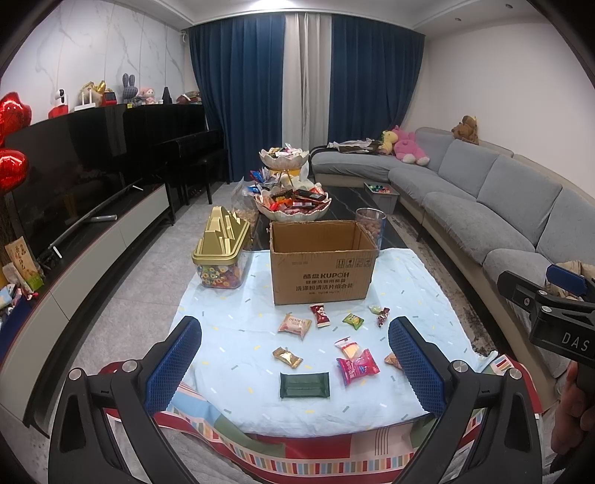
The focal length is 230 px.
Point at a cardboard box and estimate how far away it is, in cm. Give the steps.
Location: (325, 261)
Edges: (271, 263), (375, 259)
Apparent span = √((375 − 271)² + (263 − 259)²) = 104 px
True span ≈ 22.8 cm
Depth = focal length × true span / apparent span = 230 × 22.8 / 104 = 50.4 cm
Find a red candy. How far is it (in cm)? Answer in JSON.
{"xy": [364, 365], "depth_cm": 37.8}
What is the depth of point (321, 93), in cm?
230.5
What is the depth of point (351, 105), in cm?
235.5
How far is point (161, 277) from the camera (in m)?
1.245
